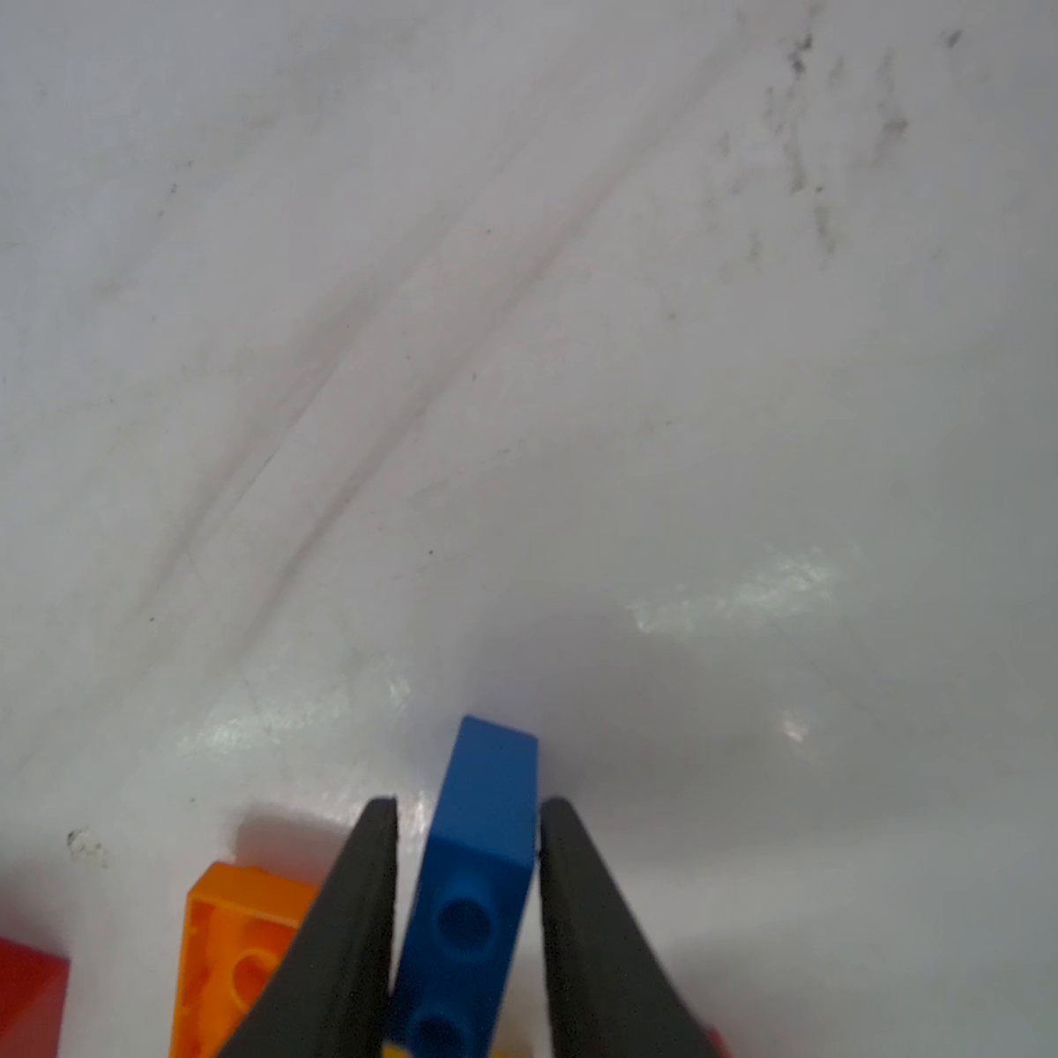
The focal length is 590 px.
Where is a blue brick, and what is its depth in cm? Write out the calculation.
Location: (478, 857)
Endpoints: (418, 881), (524, 906)
Apparent size = √((524 − 418)² + (906 − 881)²) = 109 px
Real size ≈ 1.4 cm
Distance = focal length × real size ÷ apparent size = 590 × 1.4 ÷ 109 = 7.6 cm
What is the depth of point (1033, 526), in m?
0.106
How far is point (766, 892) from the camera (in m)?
0.115
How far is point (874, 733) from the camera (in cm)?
11.1
